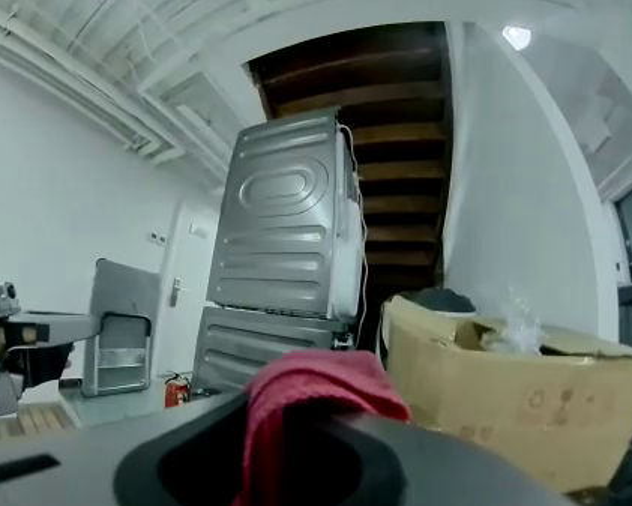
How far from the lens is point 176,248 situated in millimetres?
2195

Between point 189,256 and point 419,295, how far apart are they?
7.721 feet

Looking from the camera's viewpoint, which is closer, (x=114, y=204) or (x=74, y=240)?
(x=74, y=240)

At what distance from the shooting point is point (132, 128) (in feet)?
4.72

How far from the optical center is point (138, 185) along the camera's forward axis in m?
1.77

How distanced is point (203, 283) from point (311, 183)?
7.549 feet

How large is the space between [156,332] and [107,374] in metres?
0.73

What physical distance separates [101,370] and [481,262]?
275.9cm

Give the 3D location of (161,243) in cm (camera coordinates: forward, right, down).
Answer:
(201.2, -157.7, -13.5)

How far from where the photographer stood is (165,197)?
6.860 feet

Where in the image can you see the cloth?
(303, 389)

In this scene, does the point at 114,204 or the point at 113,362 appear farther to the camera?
the point at 114,204

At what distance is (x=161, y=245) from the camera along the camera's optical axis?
2010mm

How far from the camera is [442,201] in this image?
173.5 cm

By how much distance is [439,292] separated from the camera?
3.794 feet

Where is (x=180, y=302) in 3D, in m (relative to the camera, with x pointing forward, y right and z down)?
(2.191, -1.495, 0.531)

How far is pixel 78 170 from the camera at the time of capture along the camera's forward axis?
3.948ft

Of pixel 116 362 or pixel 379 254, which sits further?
pixel 379 254
